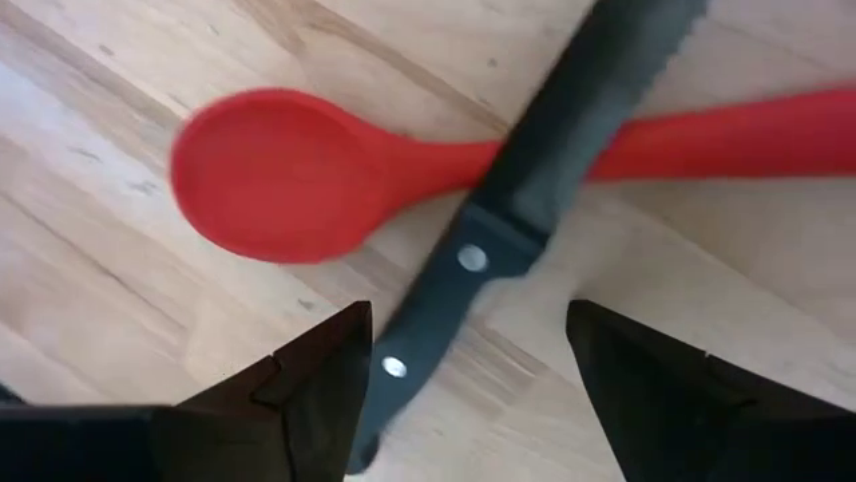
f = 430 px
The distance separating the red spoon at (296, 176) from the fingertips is 2.1 in.
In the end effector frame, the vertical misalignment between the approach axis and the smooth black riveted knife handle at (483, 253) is 0.9 in up.
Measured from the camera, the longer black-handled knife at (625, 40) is 2.7 in away.
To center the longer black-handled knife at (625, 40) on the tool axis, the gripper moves 0.8 in right and 2.4 in up.
